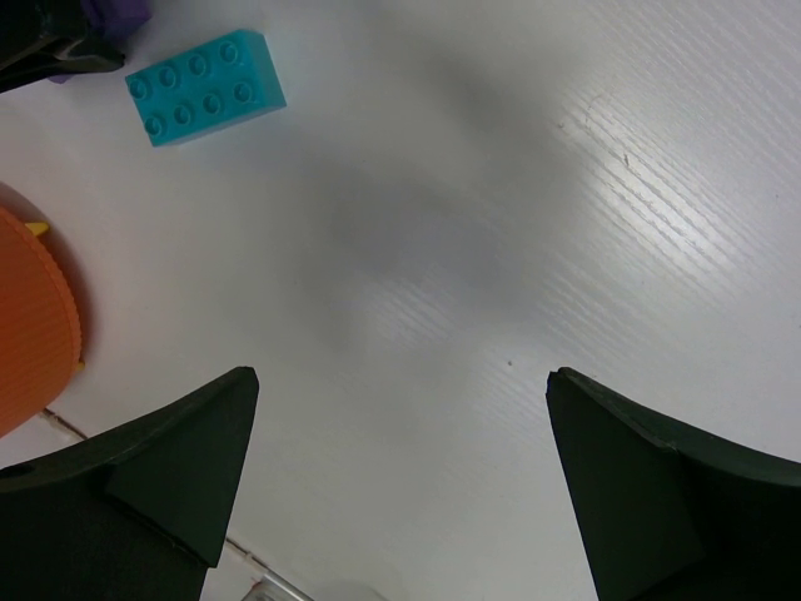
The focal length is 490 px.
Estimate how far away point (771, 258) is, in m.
0.207
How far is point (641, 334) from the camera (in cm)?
23.1
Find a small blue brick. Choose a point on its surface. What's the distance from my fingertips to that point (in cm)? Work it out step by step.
Where the fingertips would meet: at (400, 378), depth ~ 14.9 cm
Small blue brick: at (220, 84), depth ~ 21.0 cm
Ahead = object depth - fingertip depth = 21.0 - 14.9 = 6.1 cm
Right of the fingertips ~ -7.8 cm
Down from the fingertips ~ -11.7 cm
Total distance = sqrt(ahead**2 + right**2 + down**2) = sqrt(6.1**2 + (-7.8)**2 + (-11.7)**2) = 15.3 cm
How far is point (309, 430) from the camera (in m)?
0.292
